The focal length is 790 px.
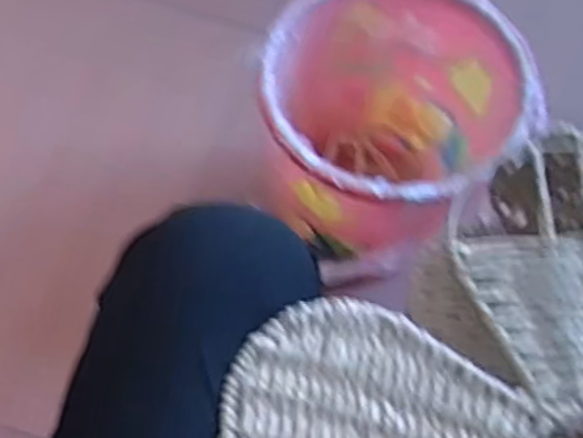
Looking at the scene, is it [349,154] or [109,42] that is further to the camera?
[109,42]

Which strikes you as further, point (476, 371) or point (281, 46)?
point (281, 46)

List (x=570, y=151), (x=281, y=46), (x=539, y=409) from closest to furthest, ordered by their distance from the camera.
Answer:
(x=539, y=409), (x=570, y=151), (x=281, y=46)

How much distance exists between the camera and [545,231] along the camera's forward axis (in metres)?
0.425

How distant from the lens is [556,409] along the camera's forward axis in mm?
385

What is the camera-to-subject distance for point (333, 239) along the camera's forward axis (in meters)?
0.791

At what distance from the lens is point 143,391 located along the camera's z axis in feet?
1.254

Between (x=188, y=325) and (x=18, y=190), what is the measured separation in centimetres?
64.0

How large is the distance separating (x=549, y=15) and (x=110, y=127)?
726 millimetres

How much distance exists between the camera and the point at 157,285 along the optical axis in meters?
0.405

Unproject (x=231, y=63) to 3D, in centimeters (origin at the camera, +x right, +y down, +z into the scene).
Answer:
(-7.8, -20.0, 101.8)

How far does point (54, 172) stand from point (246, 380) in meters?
0.656

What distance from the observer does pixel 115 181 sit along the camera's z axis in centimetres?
96.4

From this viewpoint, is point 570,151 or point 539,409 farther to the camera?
point 570,151

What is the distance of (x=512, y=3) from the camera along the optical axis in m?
1.335

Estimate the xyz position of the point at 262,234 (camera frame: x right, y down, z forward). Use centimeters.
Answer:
(-1.5, 0.8, 41.1)

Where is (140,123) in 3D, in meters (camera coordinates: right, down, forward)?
(-0.188, -0.119, 0.975)

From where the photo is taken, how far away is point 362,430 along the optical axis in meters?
0.374

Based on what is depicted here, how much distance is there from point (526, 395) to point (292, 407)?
110 mm

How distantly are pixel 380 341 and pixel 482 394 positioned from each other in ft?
0.172

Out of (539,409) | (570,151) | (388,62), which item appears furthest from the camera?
(388,62)

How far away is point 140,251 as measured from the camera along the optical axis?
421mm

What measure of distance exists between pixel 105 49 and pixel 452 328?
2.171ft
